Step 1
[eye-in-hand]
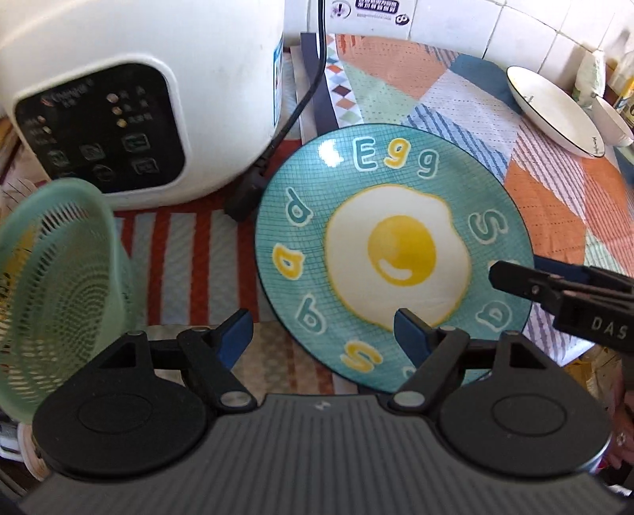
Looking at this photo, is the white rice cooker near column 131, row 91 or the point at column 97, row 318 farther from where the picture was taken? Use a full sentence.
Checking the white rice cooker near column 131, row 91 against the point at column 97, row 318, the farther from the camera turns out to be the point at column 97, row 318.

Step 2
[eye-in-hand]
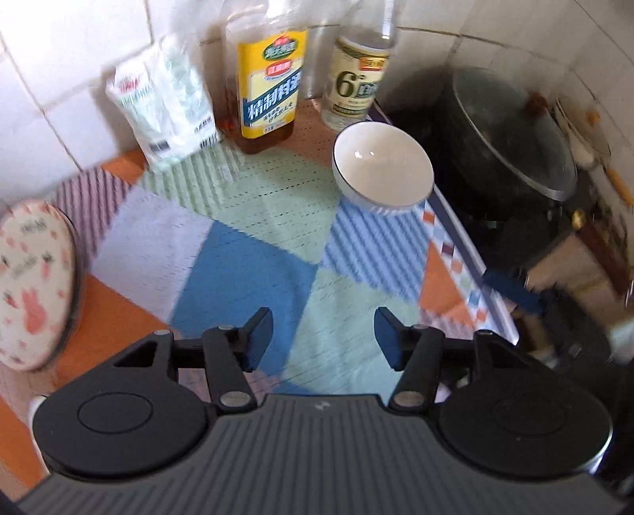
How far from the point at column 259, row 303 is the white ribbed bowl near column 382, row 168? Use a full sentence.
From the white ribbed bowl near column 382, row 168 to the point at column 259, row 303 it is 210 mm.

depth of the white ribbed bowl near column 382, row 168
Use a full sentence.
The depth of the white ribbed bowl near column 382, row 168 is 343 mm.

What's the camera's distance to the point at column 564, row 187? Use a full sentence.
The estimated depth of the point at column 564, row 187 from the camera is 309 mm.

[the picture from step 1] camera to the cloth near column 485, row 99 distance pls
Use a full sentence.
From where the picture was taken, the cloth near column 485, row 99 is about 331 mm away.

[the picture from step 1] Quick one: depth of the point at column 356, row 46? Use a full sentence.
The distance from the camera to the point at column 356, row 46 is 338 mm.

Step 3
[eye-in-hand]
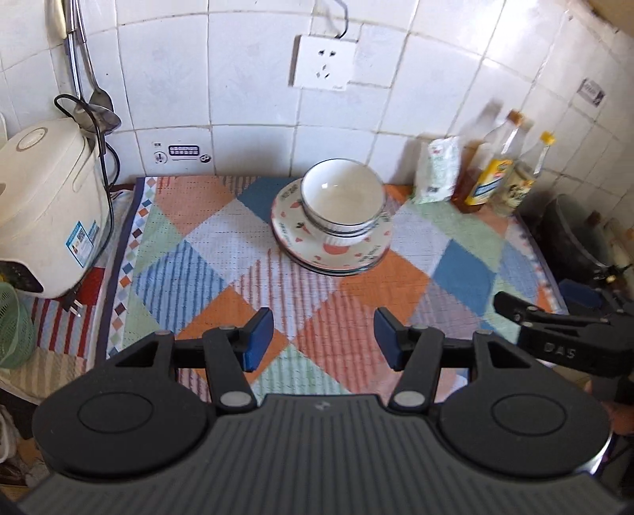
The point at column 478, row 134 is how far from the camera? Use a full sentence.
The point at column 478, row 134 sits 526 mm from the camera.

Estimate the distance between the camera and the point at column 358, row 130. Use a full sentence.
In camera coordinates, the point at column 358, row 130 has a depth of 511 mm.

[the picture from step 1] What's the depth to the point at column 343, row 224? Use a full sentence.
The depth of the point at column 343, row 224 is 216 mm.

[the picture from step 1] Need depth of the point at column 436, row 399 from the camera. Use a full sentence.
The photo places the point at column 436, row 399 at a depth of 62 mm.

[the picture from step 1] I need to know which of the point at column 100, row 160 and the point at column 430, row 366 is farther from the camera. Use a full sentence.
Of the point at column 100, row 160 and the point at column 430, row 366, the more distant from the viewpoint is the point at column 100, row 160.

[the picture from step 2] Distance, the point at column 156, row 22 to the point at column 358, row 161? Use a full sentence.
In the real scene, the point at column 156, row 22 and the point at column 358, row 161 are separated by 283 mm, point to point.

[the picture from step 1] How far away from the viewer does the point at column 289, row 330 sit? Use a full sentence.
Along the camera's viewing axis, the point at column 289, row 330 is 163 mm out.

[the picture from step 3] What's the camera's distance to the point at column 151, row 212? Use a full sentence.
The camera sees the point at column 151, row 212 at a depth of 480 mm.

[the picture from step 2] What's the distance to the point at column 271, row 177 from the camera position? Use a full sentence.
The scene depth at the point at column 271, row 177 is 353 mm.

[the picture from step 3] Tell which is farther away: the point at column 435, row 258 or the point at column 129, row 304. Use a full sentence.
For the point at column 435, row 258 versus the point at column 129, row 304, the deeper object is the point at column 435, row 258.

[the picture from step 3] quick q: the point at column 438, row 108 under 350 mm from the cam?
no

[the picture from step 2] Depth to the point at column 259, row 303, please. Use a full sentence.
The camera sees the point at column 259, row 303 at a depth of 298 mm.

